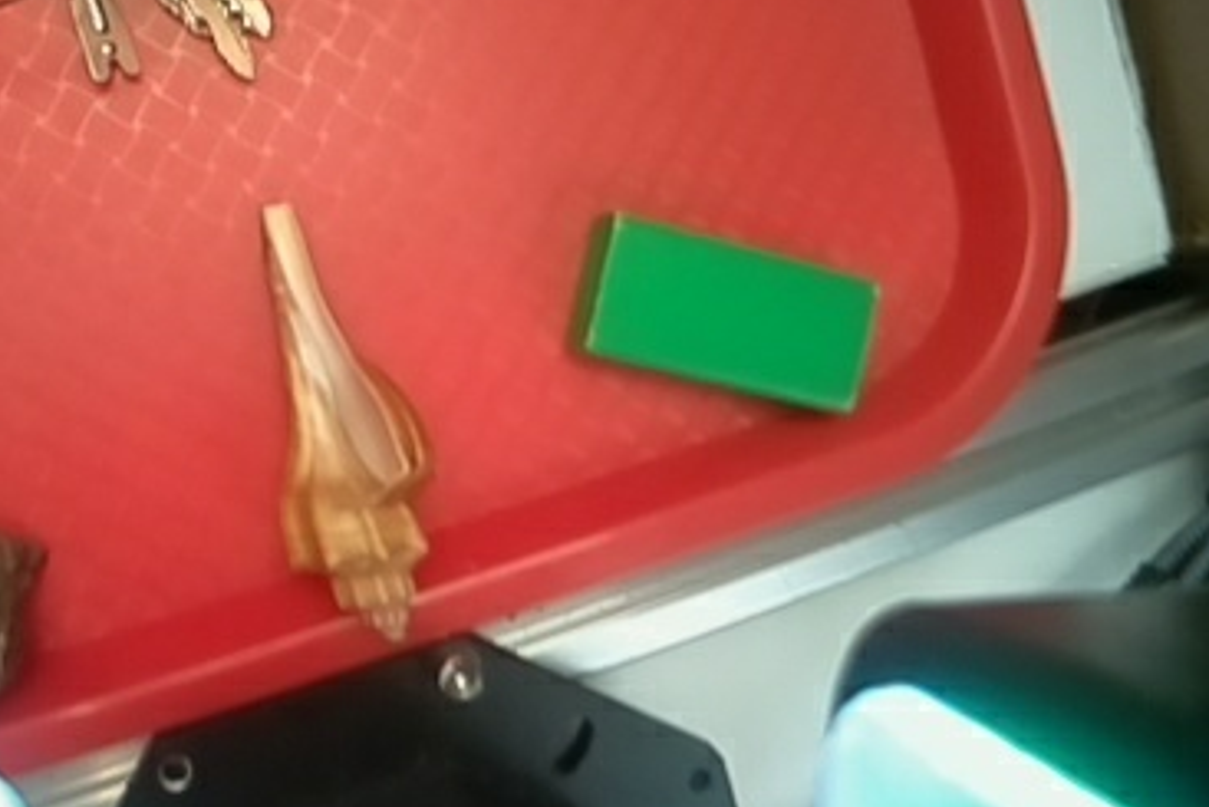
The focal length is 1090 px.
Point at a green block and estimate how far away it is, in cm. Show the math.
Pixel: (683, 304)
Edge pixels: (586, 279), (867, 350)
Span in pixels = √((867 - 586)² + (350 - 279)²) = 290 px
Physical span ≈ 6.3 cm
Depth = focal length × physical span / span in pixels = 1090 × 6.3 / 290 = 23.7 cm
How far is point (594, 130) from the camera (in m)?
0.23
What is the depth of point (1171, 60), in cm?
24.9
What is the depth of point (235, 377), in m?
0.22
